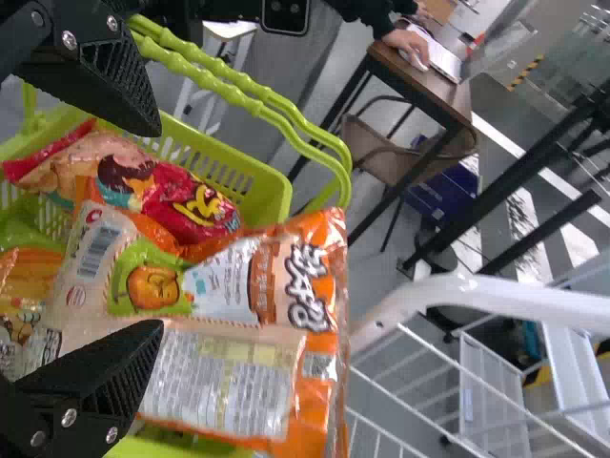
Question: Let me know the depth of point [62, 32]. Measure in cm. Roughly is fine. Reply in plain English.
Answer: Measured from the camera, point [62, 32] is 11 cm away.

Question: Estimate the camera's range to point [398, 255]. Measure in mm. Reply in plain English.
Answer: Looking through the camera, point [398, 255] is about 2182 mm away.

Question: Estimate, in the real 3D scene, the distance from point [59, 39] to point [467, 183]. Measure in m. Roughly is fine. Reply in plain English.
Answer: The distance of point [59, 39] from point [467, 183] is about 2.61 m.

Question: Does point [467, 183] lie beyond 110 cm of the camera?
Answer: yes

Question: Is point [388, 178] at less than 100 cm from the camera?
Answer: no

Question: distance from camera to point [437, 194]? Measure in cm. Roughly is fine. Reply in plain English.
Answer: Along the camera's viewing axis, point [437, 194] is 242 cm out.

